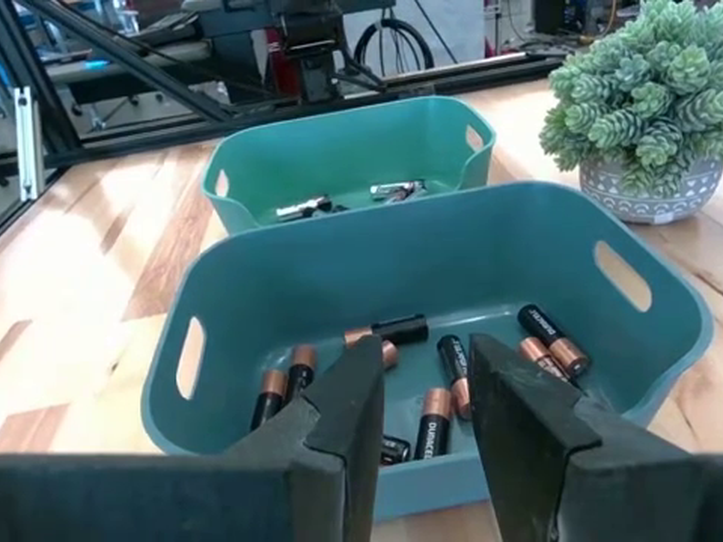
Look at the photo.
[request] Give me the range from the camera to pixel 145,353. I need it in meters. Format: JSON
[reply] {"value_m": 0.323}
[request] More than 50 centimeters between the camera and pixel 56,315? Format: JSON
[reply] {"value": false}
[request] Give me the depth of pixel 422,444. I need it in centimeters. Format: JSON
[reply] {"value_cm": 21.7}
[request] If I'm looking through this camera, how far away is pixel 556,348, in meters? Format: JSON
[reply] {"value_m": 0.246}
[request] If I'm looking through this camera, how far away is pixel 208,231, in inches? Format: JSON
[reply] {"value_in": 18.1}
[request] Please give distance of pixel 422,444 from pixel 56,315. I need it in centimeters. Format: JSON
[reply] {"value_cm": 30.9}
